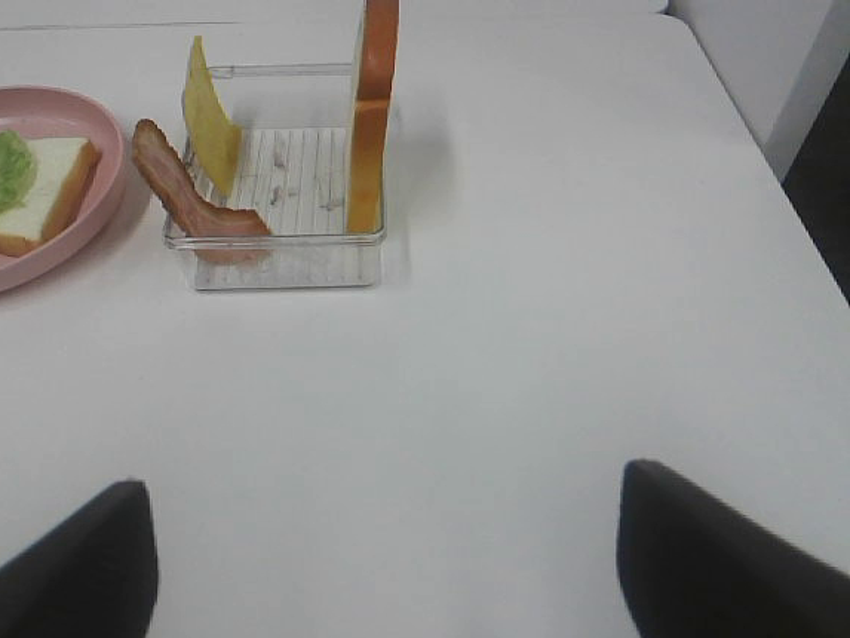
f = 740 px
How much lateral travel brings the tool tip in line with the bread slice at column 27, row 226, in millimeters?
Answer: left: 216 millimeters
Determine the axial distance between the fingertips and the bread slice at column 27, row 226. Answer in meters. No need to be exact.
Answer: roughly 0.38 meters
